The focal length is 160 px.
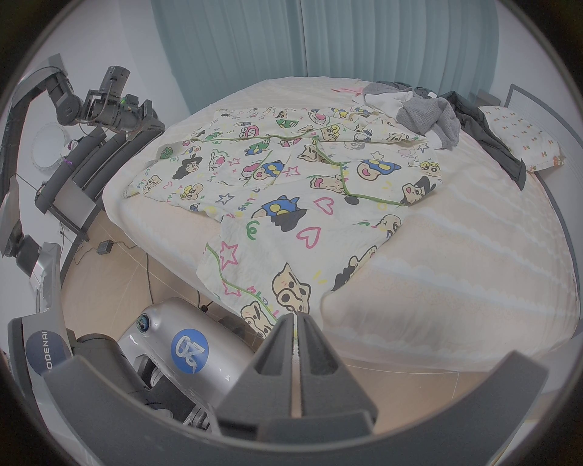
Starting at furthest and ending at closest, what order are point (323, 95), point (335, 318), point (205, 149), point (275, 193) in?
point (323, 95)
point (205, 149)
point (275, 193)
point (335, 318)

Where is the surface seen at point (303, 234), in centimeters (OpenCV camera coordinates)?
(1.2, 0.1, 15.7)

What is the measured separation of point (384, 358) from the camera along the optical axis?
0.433 feet

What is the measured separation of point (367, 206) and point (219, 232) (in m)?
0.172

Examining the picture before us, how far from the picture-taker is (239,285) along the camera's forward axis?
0.148 metres

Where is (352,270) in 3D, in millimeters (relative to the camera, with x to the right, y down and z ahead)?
(56, 34, 136)

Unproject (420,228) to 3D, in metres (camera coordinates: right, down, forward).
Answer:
(0.147, -0.005, 0.147)

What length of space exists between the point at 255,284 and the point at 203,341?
0.861 ft

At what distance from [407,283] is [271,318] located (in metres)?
0.133

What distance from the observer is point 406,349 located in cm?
10.7

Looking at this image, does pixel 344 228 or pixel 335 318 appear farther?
pixel 344 228

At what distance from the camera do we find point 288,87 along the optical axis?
593 mm

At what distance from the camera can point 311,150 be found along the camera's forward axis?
228mm

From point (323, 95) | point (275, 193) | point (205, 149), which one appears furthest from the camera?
point (323, 95)

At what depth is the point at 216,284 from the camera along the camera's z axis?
0.154m

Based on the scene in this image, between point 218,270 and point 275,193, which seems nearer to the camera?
point 218,270

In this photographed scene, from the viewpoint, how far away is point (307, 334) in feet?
0.222

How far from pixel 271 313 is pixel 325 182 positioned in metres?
0.158

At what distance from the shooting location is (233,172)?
0.232m

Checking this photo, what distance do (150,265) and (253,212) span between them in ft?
2.889

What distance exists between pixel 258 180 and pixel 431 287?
0.785 feet

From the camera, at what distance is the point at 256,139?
0.273m

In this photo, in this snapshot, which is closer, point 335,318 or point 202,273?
point 335,318
